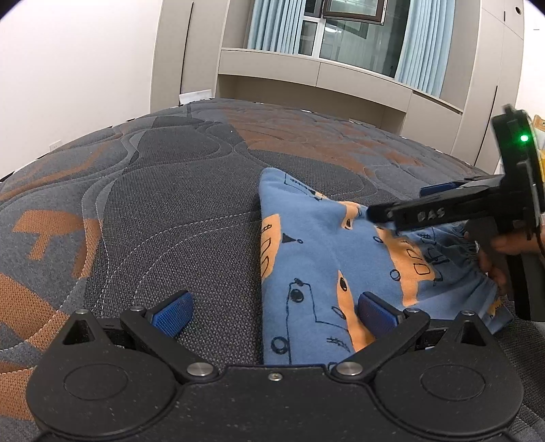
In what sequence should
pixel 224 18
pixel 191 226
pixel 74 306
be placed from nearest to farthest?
1. pixel 74 306
2. pixel 191 226
3. pixel 224 18

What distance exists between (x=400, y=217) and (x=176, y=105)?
1.899 m

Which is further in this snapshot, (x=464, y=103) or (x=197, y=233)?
(x=464, y=103)

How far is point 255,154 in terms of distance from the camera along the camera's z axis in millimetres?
411

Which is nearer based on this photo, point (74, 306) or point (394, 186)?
point (74, 306)

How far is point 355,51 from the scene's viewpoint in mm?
1908

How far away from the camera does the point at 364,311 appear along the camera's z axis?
129 mm

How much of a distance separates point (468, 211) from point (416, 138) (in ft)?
5.897

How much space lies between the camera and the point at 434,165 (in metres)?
0.734

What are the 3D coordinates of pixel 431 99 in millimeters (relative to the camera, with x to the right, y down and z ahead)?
(1103, -969, 1386)

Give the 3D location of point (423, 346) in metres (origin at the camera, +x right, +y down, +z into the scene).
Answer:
(0.058, 0.045, 0.083)

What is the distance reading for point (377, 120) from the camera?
1.899 metres

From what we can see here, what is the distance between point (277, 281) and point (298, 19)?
2278 mm

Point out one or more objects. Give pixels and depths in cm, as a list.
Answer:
- mattress (170, 190): 26.0 cm
- gathered waistband (477, 261): 17.9 cm

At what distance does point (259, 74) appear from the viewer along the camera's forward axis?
1.472m

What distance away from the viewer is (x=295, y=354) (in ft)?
0.353

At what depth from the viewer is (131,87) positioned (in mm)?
1334

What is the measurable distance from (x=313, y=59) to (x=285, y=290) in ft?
5.700
